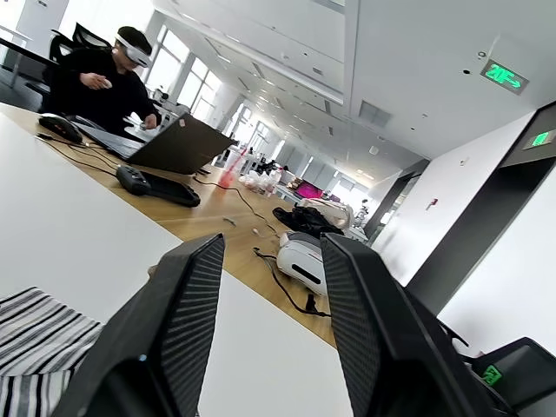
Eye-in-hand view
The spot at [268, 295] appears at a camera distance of 530 mm.
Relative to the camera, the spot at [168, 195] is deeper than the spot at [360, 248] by 615 mm.
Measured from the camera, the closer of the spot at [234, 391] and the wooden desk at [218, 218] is the spot at [234, 391].
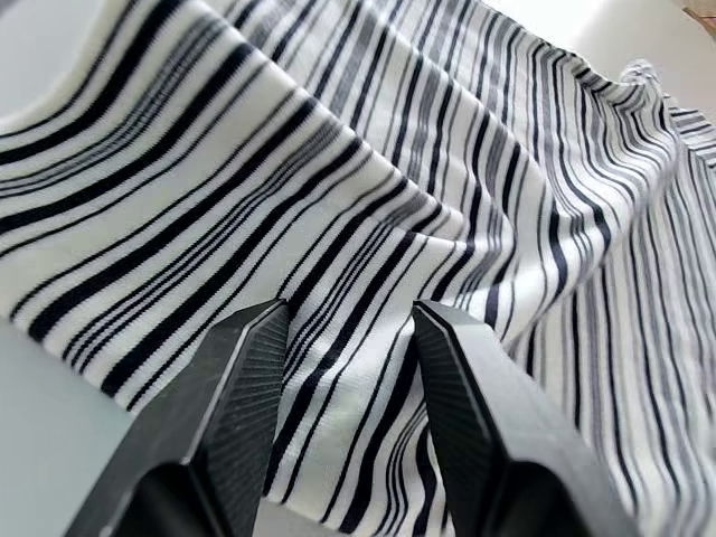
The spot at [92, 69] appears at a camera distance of 91 mm.
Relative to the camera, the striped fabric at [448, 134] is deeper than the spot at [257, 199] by 36 mm.
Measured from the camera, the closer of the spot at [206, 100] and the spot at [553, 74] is the spot at [206, 100].
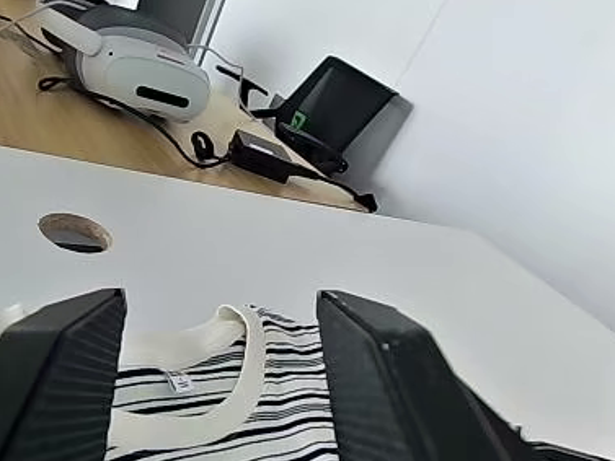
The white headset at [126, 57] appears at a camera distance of 588 mm.
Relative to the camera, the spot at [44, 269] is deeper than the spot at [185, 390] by 38 mm.
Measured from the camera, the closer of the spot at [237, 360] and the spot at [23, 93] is the spot at [237, 360].
